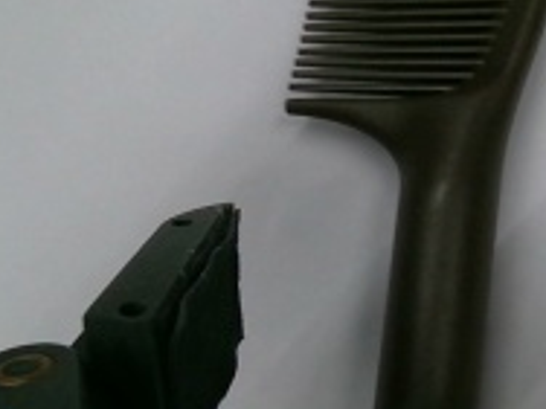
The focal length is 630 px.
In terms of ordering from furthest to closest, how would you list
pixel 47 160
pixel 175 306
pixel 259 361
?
pixel 47 160
pixel 259 361
pixel 175 306

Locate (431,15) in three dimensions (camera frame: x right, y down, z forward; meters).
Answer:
(0.031, -0.037, 0.122)

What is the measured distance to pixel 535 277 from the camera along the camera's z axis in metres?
0.11

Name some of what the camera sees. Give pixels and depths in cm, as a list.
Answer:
- dark comb [439, 262]: 11.1 cm

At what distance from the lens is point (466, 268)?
0.11 m

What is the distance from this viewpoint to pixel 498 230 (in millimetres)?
118

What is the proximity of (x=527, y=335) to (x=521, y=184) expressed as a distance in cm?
2.9

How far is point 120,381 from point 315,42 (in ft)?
0.28

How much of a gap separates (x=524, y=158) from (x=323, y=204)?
41 mm

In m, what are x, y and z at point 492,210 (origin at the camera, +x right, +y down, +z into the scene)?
(0.041, 0.001, 0.113)

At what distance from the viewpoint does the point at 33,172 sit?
157 millimetres

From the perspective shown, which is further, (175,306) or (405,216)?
(405,216)

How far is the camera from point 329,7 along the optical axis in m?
0.14

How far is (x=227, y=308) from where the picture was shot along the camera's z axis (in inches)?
3.70

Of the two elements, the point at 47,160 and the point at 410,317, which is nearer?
the point at 410,317

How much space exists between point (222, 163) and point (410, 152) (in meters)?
0.04

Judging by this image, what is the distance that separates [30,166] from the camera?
15.7 cm

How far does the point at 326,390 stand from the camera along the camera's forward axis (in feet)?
0.41
